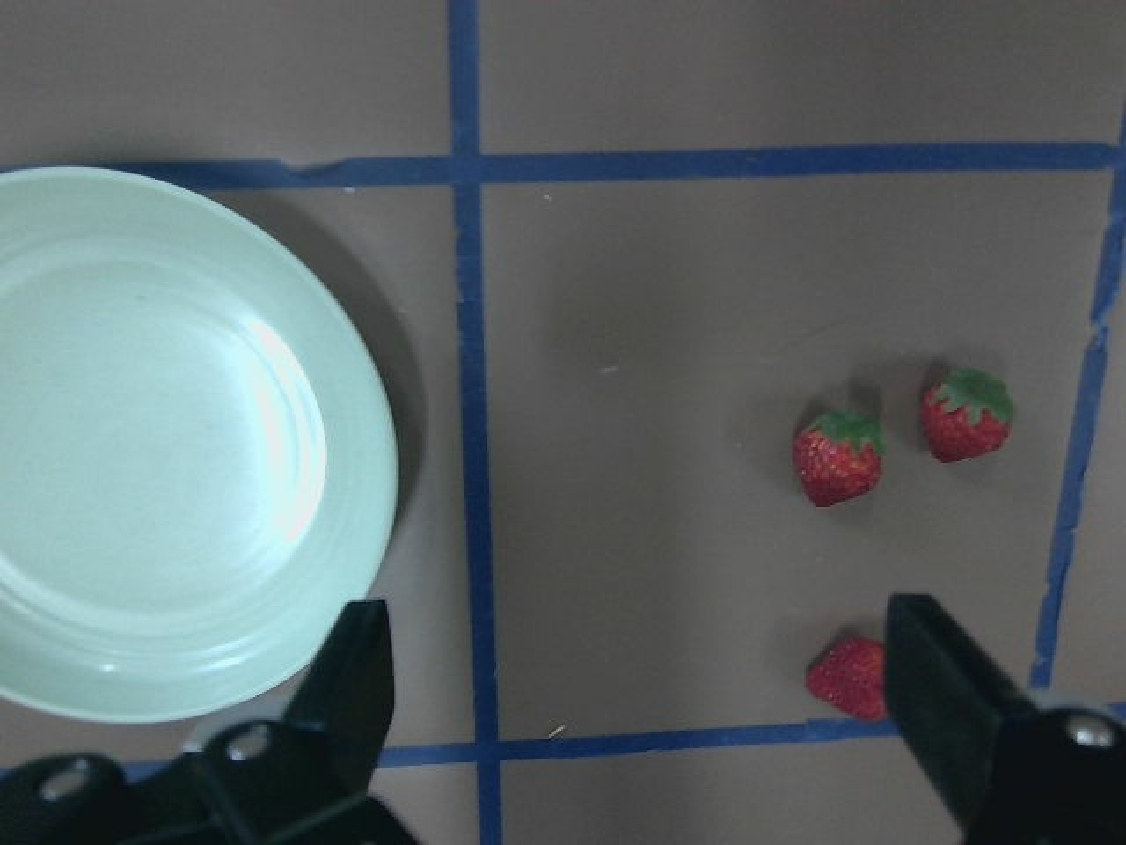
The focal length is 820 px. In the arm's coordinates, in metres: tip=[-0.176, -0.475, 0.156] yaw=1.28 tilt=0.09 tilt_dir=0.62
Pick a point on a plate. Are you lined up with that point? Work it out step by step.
Plate: pixel (197, 435)
Where the gripper would land: (587, 415)
Error right in the picture: about -0.142 m
Error up in the picture: about -0.002 m
Picture right, in the arm's axes = (cos(yaw), sin(yaw)) = (cos(1.28), sin(1.28)) = (0.287, 0.958)
Picture up, in the arm's axes = (-sin(yaw), cos(yaw)) = (-0.958, 0.287)
Move = error right * picture right + error up * picture up = -0.142 * (0.287, 0.958) + (-0.002) * (-0.958, 0.287) = (-0.039, -0.137) m
Target = tip + move = (-0.176, -0.475) + (-0.039, -0.137) = (-0.215, -0.612) m
Length of the move = sqrt((-0.039)^2 + (-0.137)^2) = 0.142 m
Lined up (within 0.02 m)? 0.142 >= 0.02, so no
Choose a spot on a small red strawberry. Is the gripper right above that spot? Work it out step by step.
Small red strawberry: pixel (838, 453)
Where the gripper would land: (587, 415)
Error right in the picture: about 0.089 m
Error up in the picture: about -0.011 m
Picture right, in the arm's axes = (cos(yaw), sin(yaw)) = (cos(1.28), sin(1.28)) = (0.287, 0.958)
Picture up, in the arm's axes = (-sin(yaw), cos(yaw)) = (-0.958, 0.287)
Move = error right * picture right + error up * picture up = 0.089 * (0.287, 0.958) + (-0.011) * (-0.958, 0.287) = (0.036, 0.082) m
Target = tip + move = (-0.176, -0.475) + (0.036, 0.082) = (-0.140, -0.393) m
Length of the move = sqrt(0.036^2 + 0.082^2) = 0.090 m
Lined up (within 0.02 m)? 0.090 >= 0.02, so no
